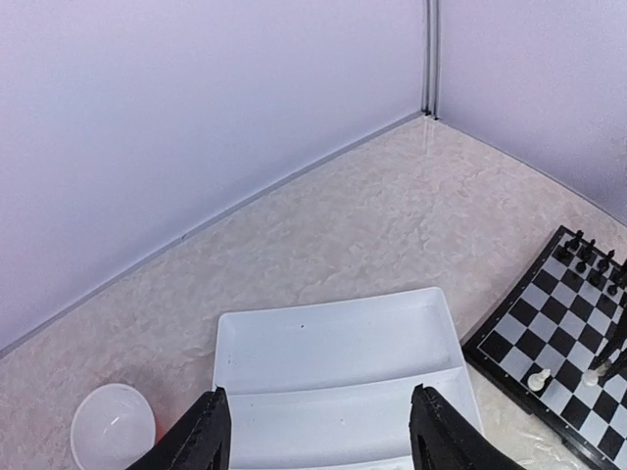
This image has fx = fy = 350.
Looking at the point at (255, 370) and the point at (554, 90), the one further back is the point at (554, 90).
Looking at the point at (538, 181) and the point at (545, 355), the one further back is the point at (538, 181).
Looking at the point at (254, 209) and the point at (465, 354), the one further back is the point at (254, 209).
